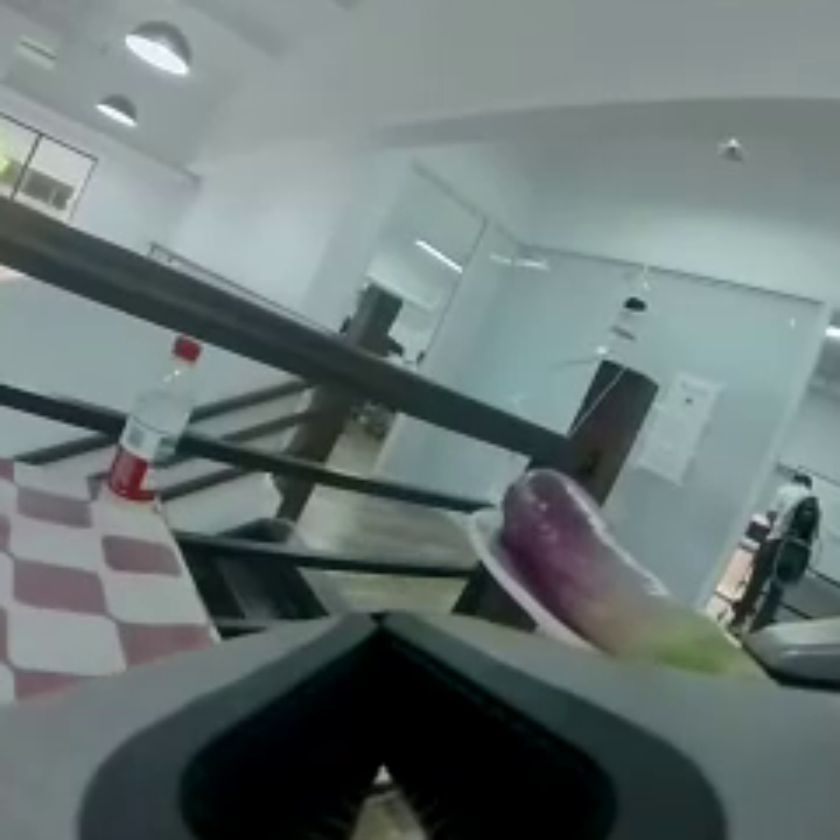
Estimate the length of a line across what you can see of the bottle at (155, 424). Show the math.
True size ≈ 20.3 cm
Endpoints: (122, 494), (195, 342)
Size in the image = √((195 - 122)² + (494 - 342)²) = 169 px
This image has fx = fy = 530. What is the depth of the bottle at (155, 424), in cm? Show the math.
Depth = focal length × true size / size in the image = 530 × 20.3 / 169 = 63.7 cm
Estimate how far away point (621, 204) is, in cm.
395.4
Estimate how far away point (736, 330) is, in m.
3.14
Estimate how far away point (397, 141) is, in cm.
318.5
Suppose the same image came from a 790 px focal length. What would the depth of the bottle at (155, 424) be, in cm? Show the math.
Depth = focal length × true size / size in the image = 790 × 20.3 / 169 = 94.9 cm
